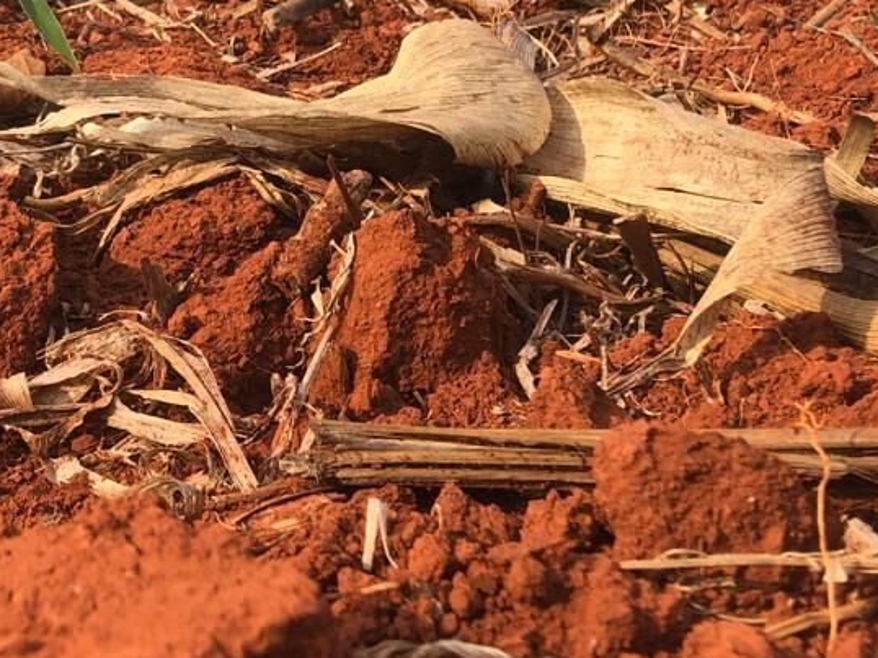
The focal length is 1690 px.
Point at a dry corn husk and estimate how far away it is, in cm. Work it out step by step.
Position in the image: (381, 111)
Opposite edges: (8, 82), (544, 100)
Apparent span = √((544 - 8)² + (100 - 82)²) = 536 px
True span ≈ 17.5 cm
Depth = focal length × true span / apparent span = 1690 × 17.5 / 536 = 55.2 cm
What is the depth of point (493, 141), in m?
0.54
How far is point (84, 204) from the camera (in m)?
0.55
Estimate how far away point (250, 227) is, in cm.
52.6
